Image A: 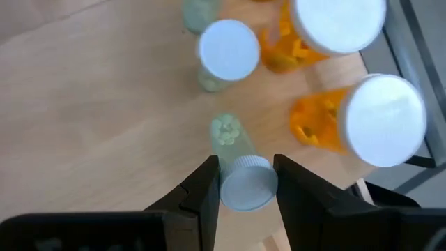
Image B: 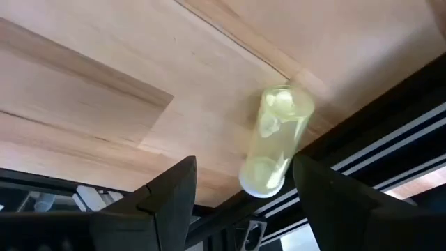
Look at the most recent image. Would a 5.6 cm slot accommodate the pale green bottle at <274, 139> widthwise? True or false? True.
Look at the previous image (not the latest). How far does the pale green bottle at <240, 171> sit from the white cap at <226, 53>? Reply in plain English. Somewhere around 5.0 cm.
